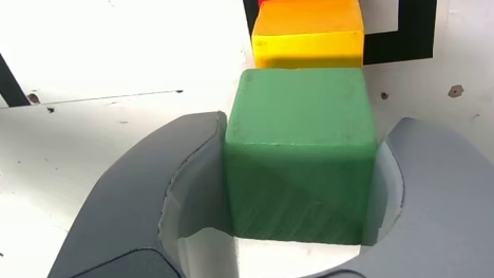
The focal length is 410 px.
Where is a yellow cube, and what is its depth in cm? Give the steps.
Location: (316, 32)
Edges: (253, 32), (363, 30)
Apparent size = √((363 - 253)² + (32 - 30)²) = 110 px
Physical size ≈ 3.9 cm
Distance = focal length × physical size / apparent size = 410 × 3.9 / 110 = 14.5 cm
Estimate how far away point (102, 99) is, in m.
0.28
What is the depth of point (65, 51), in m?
0.26
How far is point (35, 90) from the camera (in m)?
0.29
